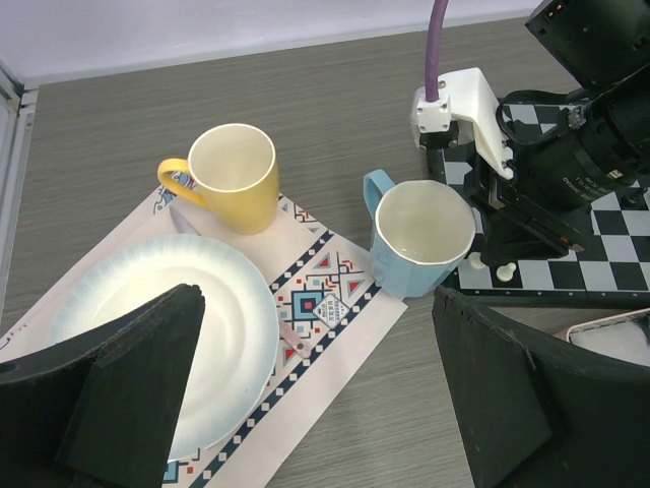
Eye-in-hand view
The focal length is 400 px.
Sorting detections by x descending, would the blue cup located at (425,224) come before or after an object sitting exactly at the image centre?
before

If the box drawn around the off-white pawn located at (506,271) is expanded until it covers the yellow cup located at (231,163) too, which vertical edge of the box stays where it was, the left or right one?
right

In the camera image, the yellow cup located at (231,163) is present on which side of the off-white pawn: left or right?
left

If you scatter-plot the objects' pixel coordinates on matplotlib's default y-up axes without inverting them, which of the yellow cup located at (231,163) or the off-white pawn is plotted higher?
the off-white pawn

